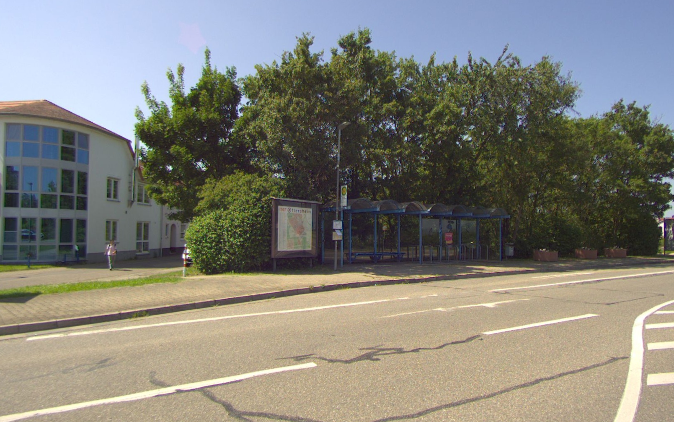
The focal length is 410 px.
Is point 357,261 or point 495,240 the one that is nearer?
point 357,261

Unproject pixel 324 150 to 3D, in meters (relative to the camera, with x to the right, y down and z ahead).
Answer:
(-0.53, -2.25, 16.14)

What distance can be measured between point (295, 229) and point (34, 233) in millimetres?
17514

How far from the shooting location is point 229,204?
1468cm

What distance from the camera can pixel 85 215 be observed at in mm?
25220

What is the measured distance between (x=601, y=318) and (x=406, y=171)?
14133mm

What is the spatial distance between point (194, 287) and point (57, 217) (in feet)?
62.6

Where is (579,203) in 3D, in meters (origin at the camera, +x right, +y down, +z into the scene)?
(18.11, -0.50, 31.83)

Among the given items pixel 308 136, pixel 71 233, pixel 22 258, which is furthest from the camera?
pixel 71 233

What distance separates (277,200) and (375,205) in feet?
15.1

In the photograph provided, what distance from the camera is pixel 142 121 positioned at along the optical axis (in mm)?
17600

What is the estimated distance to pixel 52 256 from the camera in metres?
23.3

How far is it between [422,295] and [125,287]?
704cm

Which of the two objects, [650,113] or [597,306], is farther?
[650,113]

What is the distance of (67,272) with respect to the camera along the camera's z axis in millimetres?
18104

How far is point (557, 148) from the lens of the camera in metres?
22.9

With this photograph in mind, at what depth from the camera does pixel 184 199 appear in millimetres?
18435

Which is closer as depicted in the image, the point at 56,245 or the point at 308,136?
the point at 308,136

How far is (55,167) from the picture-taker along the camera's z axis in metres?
23.6

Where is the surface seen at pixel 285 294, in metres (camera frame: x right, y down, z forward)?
(-1.32, 2.02, 10.34)

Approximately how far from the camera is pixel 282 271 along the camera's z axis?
540 inches

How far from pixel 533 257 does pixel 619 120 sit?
48.9 ft

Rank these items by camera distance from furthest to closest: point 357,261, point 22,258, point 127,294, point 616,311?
point 22,258
point 357,261
point 127,294
point 616,311
